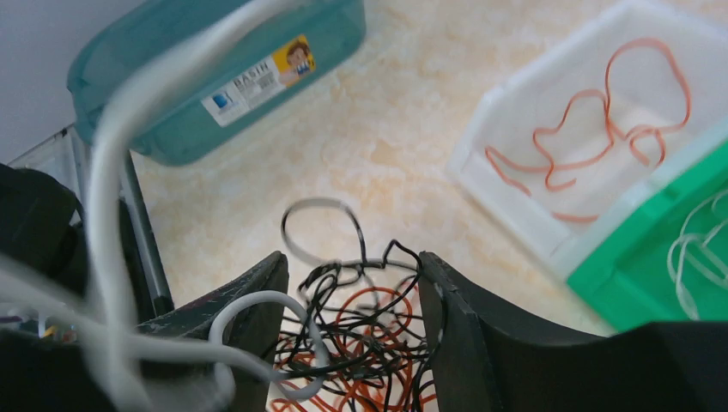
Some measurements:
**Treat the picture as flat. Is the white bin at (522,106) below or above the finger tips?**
Above

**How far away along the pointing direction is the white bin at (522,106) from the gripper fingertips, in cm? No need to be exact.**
16 centimetres

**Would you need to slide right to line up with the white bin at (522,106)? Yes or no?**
Yes

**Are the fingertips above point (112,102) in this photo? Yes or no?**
No

